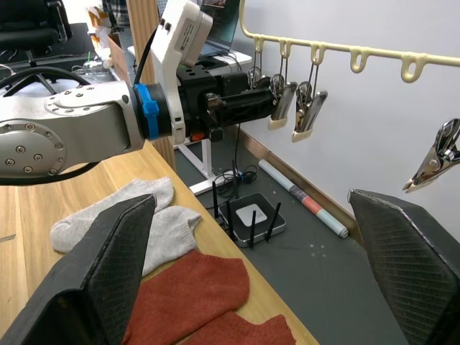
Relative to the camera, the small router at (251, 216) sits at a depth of 46.5in.
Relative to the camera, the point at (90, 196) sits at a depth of 18.2in.
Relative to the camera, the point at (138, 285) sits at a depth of 3.4in.
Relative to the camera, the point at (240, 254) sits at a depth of 14.7in.
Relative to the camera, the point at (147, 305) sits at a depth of 12.0in.
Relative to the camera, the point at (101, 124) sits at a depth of 8.8in.
